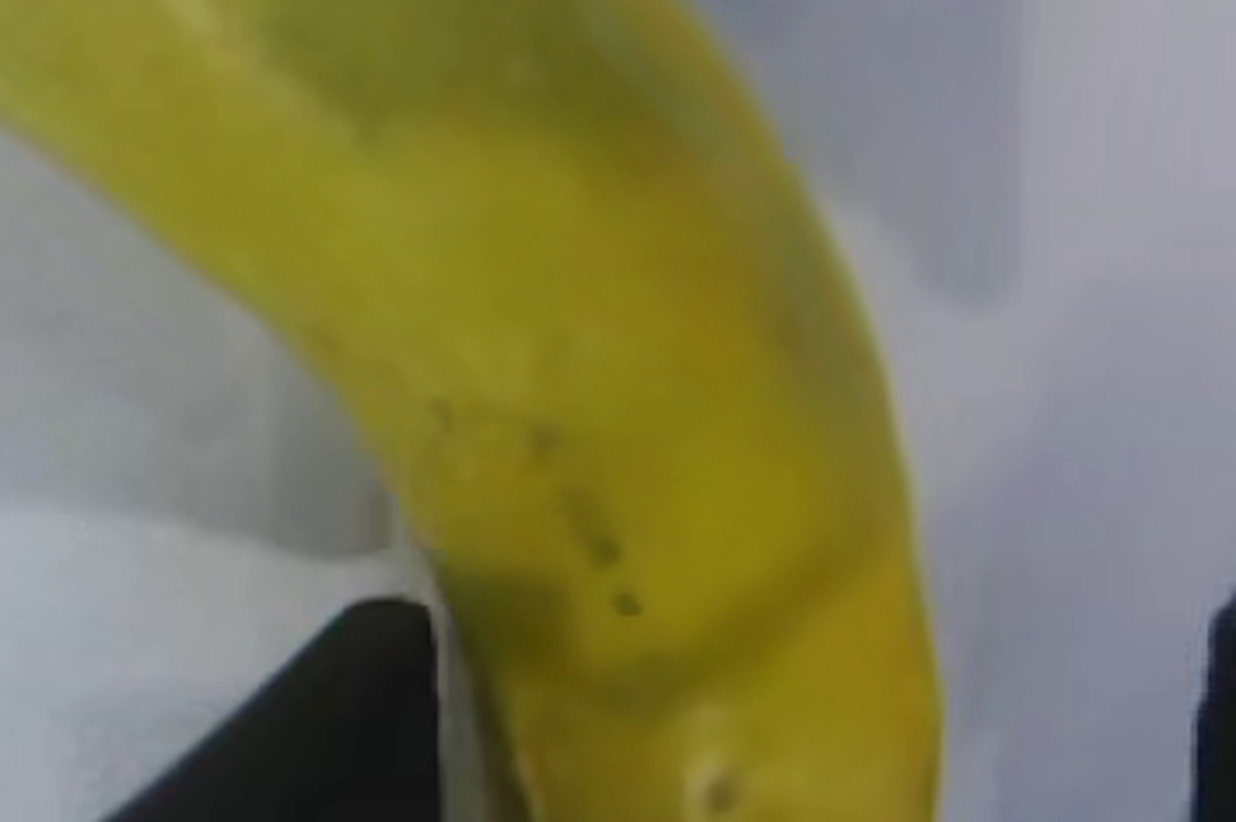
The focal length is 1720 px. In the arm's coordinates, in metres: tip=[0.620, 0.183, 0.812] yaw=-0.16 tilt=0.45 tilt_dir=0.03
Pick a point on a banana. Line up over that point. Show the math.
Banana: at (544, 292)
Going straight down, the gripper lands at: (827, 723)
Gap right in the picture ≈ -0.020 m
Gap up in the picture ≈ 0.035 m
Picture right, in the arm's axes = (cos(yaw), sin(yaw)) = (cos(-0.16), sin(-0.16)) = (0.987, -0.159)
Picture up, in the arm's axes = (-sin(yaw), cos(yaw)) = (0.159, 0.987)
Move = gap right × picture right + gap up × picture up = -0.020 × (0.987, -0.159) + 0.035 × (0.159, 0.987) = (-0.014, 0.038) m
Target = tip + move = (0.620, 0.183) + (-0.014, 0.038) = (0.606, 0.221) m
Length of the move = √((-0.014)² + 0.038²) = 0.040 m
Lined up to begin with (within 0.02 m)? 0.040 ≥ 0.02, so no
